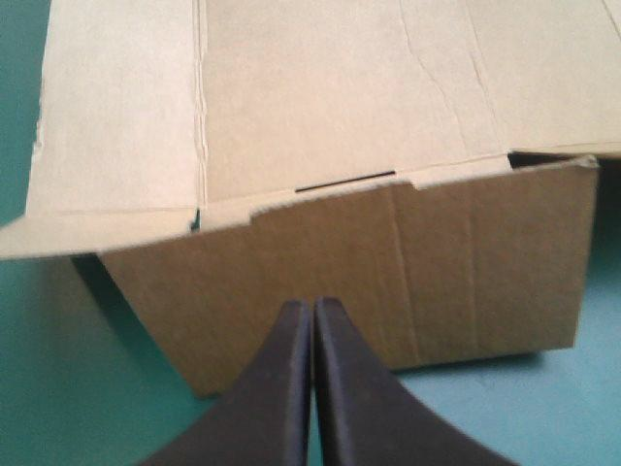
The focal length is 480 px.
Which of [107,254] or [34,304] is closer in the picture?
[107,254]

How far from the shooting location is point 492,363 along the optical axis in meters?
0.233

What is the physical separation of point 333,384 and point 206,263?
10.5cm

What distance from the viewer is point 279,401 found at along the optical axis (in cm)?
7.4

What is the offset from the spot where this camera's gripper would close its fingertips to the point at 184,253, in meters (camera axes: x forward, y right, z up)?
(0.052, -0.045, 0.015)

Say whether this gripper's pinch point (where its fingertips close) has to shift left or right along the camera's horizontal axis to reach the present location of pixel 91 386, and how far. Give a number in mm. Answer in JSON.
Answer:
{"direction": "left", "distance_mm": 112}

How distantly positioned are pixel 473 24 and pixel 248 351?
275mm

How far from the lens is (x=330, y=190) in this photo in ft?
0.947

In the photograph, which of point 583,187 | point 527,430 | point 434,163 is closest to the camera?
point 583,187

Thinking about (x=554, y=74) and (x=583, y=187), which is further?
(x=554, y=74)

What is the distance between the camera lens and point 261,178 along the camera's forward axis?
0.299m

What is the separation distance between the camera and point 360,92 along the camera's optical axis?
1.069ft

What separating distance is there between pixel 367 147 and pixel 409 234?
5.62 inches

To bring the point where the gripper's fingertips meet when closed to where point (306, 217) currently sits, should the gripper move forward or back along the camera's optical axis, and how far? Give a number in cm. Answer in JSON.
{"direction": "forward", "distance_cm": 4.3}

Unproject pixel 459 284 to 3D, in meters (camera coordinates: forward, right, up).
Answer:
(0.186, 0.059, -0.029)

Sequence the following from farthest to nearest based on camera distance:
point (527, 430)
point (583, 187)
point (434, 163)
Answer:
point (434, 163)
point (527, 430)
point (583, 187)

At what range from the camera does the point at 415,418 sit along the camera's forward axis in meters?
0.069

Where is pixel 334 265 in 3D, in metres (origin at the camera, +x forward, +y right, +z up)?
(0.177, 0.010, -0.021)

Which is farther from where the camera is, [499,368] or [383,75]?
[383,75]

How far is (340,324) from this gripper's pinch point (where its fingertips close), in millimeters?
21

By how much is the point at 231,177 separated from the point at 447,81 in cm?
15.7

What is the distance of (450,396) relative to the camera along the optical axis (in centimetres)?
22.8

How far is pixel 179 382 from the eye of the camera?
0.245 m

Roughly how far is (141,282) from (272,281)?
0.162 ft

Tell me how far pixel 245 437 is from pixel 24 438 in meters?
0.234

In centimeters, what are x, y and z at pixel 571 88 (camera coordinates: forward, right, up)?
(30.5, 16.7, 7.6)

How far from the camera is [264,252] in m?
0.172
